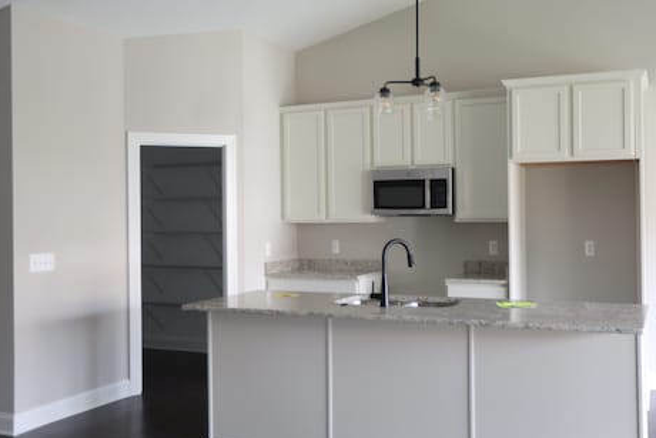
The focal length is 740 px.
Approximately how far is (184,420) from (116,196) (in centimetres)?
170

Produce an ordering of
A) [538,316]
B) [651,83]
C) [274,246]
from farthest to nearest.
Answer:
[274,246] > [651,83] > [538,316]

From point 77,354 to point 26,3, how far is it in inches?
92.4

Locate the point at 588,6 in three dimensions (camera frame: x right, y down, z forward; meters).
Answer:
(1.98, -1.62, 5.54)

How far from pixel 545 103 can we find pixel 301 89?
2.37 m

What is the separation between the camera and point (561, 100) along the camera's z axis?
508cm

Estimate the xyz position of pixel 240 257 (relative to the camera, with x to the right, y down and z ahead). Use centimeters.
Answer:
(-69, 30, 587)

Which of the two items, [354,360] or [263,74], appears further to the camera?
[263,74]

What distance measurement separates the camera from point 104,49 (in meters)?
5.41

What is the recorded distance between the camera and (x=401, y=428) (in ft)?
12.9

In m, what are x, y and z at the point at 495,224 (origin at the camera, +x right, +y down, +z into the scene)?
(1.36, 0.05, 5.96)

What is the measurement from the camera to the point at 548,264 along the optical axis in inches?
227

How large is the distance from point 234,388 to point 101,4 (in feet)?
8.72

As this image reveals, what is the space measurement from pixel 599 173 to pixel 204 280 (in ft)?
12.3

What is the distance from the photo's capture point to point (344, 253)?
21.5ft

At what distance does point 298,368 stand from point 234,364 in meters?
0.42

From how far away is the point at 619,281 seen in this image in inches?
219

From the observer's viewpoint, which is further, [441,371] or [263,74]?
[263,74]

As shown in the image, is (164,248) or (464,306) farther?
(164,248)

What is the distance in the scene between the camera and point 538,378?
3605 mm

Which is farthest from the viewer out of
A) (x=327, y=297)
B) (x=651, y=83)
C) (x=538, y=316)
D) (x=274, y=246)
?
(x=274, y=246)

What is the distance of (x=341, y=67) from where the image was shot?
6526 millimetres

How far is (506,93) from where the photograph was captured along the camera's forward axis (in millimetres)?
5394
